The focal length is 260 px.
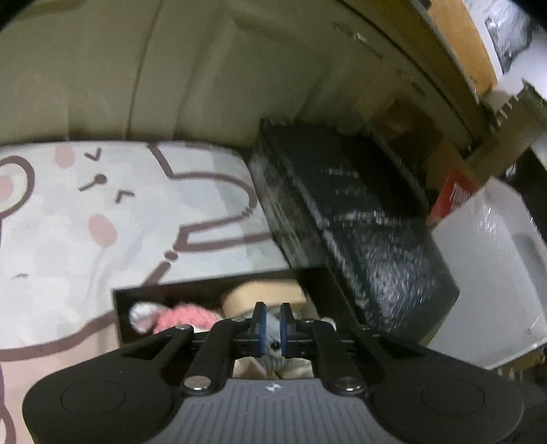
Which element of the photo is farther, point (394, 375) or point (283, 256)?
point (283, 256)

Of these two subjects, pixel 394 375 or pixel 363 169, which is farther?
pixel 363 169

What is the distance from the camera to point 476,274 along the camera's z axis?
363mm

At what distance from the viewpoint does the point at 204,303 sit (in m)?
0.211

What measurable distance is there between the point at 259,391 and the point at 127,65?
13.53 inches

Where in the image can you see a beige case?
[263, 295]

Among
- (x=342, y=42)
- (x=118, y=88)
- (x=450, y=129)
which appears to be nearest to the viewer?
(x=118, y=88)

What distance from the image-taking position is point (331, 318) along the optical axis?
252 millimetres

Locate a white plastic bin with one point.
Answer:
(496, 273)

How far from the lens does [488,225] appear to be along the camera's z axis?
13.70 inches

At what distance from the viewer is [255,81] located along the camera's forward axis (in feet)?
0.994

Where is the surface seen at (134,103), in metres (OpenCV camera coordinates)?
(-0.186, -0.194, 0.259)

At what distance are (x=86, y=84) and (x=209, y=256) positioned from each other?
0.274 meters

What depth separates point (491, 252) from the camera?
1.122 ft

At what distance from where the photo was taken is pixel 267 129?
33.5 centimetres

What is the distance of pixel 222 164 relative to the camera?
1.187 feet

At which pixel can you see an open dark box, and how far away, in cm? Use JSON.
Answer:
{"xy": [118, 307], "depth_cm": 14.6}

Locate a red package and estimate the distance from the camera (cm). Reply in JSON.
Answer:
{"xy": [455, 195], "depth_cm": 42.4}

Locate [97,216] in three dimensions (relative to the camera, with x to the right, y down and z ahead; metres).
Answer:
(-0.192, -0.037, 0.227)

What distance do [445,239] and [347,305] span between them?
0.336m

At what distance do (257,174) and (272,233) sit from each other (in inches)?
3.68
